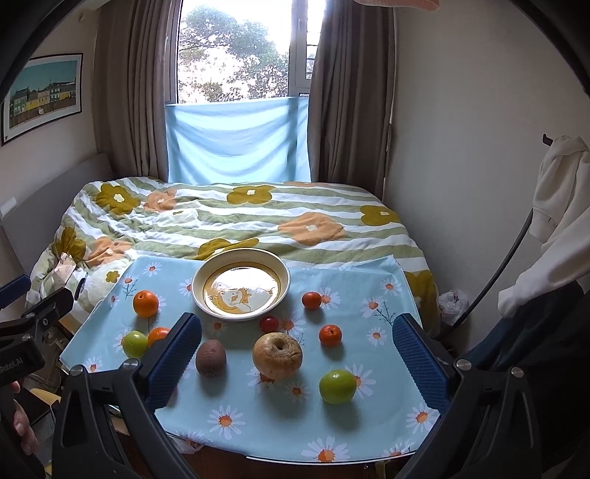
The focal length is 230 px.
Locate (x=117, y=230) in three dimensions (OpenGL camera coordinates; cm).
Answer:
(-94.1, 11.4, -92.4)

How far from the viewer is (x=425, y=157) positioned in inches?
37.92

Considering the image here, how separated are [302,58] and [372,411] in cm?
183.9

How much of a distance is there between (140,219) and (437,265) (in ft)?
5.126

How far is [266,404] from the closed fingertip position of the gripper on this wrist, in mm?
237

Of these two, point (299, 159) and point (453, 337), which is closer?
point (453, 337)

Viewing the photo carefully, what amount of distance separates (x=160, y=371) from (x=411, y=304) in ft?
1.492

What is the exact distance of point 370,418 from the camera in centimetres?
25.1

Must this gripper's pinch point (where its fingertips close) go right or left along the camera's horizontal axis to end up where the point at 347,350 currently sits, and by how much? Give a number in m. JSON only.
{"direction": "right", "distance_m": 0.086}

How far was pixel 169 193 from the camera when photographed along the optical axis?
1.237 m

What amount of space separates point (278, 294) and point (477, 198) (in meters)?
0.816

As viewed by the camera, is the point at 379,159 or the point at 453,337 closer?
the point at 453,337

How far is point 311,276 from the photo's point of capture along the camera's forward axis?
49.8 cm

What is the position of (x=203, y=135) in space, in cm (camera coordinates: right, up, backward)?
(-68.1, 86.7, -142.0)

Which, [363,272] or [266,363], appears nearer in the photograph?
[266,363]

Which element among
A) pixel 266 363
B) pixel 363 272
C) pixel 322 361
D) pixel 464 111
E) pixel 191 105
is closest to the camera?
pixel 266 363

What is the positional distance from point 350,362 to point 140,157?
1.802 metres

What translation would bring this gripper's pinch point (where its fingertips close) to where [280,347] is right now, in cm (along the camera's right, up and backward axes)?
(-2.3, -10.2, -17.9)

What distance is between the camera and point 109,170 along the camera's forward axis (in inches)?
48.06

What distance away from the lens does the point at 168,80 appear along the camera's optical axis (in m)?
1.095

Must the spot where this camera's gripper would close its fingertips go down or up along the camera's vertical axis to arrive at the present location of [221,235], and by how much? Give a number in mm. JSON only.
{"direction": "up", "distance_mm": 109}

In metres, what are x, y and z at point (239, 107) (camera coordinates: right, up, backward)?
(-0.402, 1.026, -1.341)

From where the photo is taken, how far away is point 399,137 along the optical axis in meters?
1.192

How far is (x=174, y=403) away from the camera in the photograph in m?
0.251

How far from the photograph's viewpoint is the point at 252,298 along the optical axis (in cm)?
43.1

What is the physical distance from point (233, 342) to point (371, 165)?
150.1 centimetres

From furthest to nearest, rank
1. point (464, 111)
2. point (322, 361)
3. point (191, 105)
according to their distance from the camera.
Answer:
1. point (191, 105)
2. point (464, 111)
3. point (322, 361)
